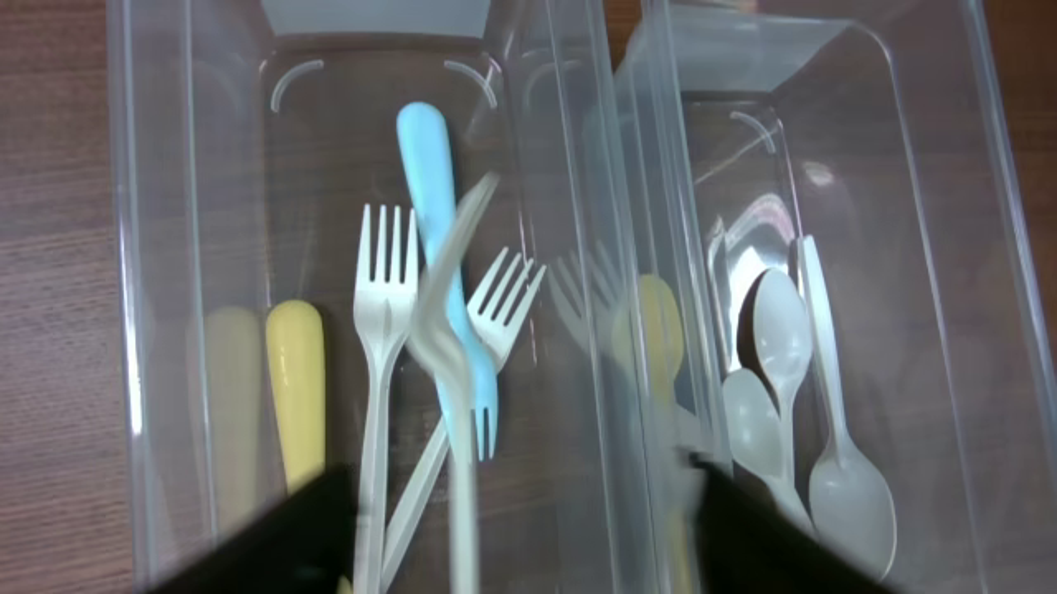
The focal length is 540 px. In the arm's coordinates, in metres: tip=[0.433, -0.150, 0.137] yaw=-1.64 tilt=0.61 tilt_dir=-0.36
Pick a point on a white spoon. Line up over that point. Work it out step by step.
White spoon: at (753, 421)
Going straight down, the gripper lands at: (461, 414)
Error right in the image ≈ 0.143 m
Error up in the image ≈ -0.004 m
Image right, in the arm's axes = (cos(yaw), sin(yaw)) = (cos(-1.64), sin(-1.64)) = (-0.069, -0.998)
Image up, in the arm's axes = (-sin(yaw), cos(yaw)) = (0.998, -0.069)
Move = error right * image right + error up * image up = 0.143 * (-0.069, -0.998) + (-0.004) * (0.998, -0.069) = (-0.014, -0.142) m
Target = tip + move = (0.433, -0.150) + (-0.014, -0.142) = (0.419, -0.292) m
Distance to move = sqrt((-0.014)^2 + (-0.142)^2) = 0.143 m
Lined up before the move (within 0.02 m)? 0.143 >= 0.02, so no
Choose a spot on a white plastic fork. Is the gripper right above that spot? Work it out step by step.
White plastic fork: at (383, 302)
Going straight down, the gripper lands at: (461, 414)
Error right in the image ≈ -0.034 m
Error up in the image ≈ 0.049 m
Image right, in the arm's axes = (cos(yaw), sin(yaw)) = (cos(-1.64), sin(-1.64)) = (-0.069, -0.998)
Image up, in the arm's axes = (-sin(yaw), cos(yaw)) = (0.998, -0.069)
Move = error right * image right + error up * image up = -0.034 * (-0.069, -0.998) + 0.049 * (0.998, -0.069) = (0.051, 0.031) m
Target = tip + move = (0.433, -0.150) + (0.051, 0.031) = (0.484, -0.119) m
Distance to move = sqrt(0.051^2 + 0.031^2) = 0.060 m
Lined up (within 0.02 m)? 0.060 >= 0.02, so no
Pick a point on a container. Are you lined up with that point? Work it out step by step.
Container: at (813, 124)
Going straight down, the gripper lands at: (461, 414)
Error right in the image ≈ 0.189 m
Error up in the image ≈ 0.155 m
Image right, in the arm's axes = (cos(yaw), sin(yaw)) = (cos(-1.64), sin(-1.64)) = (-0.069, -0.998)
Image up, in the arm's axes = (-sin(yaw), cos(yaw)) = (0.998, -0.069)
Move = error right * image right + error up * image up = 0.189 * (-0.069, -0.998) + 0.155 * (0.998, -0.069) = (0.142, -0.199) m
Target = tip + move = (0.433, -0.150) + (0.142, -0.199) = (0.575, -0.349) m
Distance to move = sqrt(0.142^2 + (-0.199)^2) = 0.244 m
Lined up (within 0.02 m)? 0.244 >= 0.02, so no
